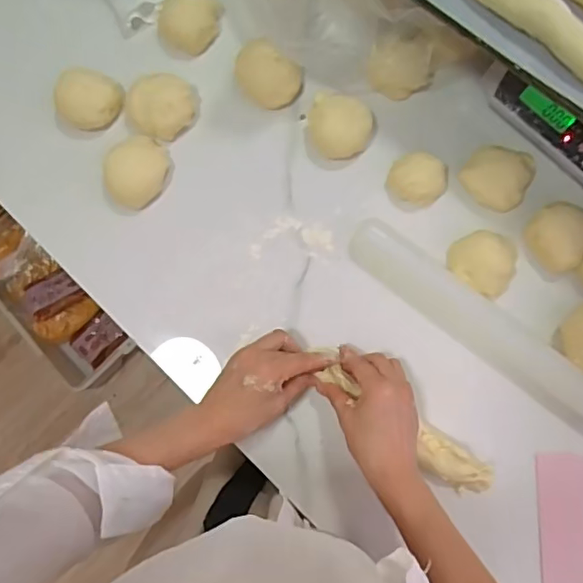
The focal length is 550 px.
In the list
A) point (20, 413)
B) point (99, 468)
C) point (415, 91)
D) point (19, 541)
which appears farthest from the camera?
point (20, 413)

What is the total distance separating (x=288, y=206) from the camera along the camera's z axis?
1.918 ft

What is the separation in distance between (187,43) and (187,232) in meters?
0.204

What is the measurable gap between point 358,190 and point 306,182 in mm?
57

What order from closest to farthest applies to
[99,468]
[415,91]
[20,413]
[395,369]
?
[99,468], [395,369], [415,91], [20,413]

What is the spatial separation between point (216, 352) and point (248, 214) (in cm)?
15.1

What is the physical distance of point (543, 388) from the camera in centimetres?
54.6

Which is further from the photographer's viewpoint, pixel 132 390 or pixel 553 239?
pixel 132 390

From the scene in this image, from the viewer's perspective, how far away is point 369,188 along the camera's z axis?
0.585m

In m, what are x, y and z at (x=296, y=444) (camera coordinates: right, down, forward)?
(0.005, 0.155, 0.553)

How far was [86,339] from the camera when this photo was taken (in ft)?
4.466

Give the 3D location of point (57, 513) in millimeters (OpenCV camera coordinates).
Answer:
(-150, 142, 352)

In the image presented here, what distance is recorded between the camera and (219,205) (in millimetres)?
592

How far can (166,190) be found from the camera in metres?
0.590

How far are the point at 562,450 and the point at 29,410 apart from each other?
3.880 feet

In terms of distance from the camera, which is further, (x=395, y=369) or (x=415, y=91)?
(x=415, y=91)

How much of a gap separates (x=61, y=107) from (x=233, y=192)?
0.203 metres

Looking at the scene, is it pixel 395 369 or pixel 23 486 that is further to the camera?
pixel 395 369

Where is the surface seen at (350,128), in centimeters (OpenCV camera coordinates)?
(6.1, -16.7, 56.1)

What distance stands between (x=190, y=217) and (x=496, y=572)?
1.547ft

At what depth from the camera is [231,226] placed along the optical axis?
1.930 ft

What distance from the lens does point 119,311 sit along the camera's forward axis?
0.583 meters

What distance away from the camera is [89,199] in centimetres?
58.5
